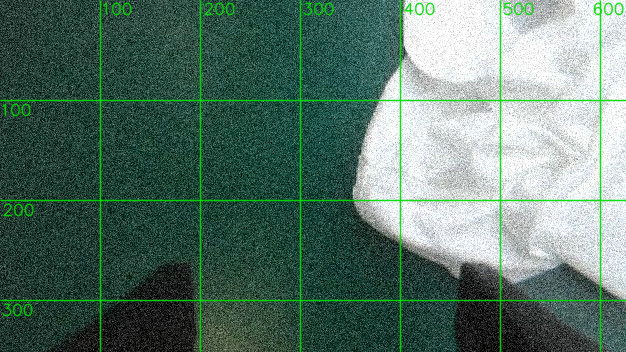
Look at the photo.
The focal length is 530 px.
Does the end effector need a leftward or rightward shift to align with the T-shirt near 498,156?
Right.
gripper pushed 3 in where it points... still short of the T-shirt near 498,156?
Yes.
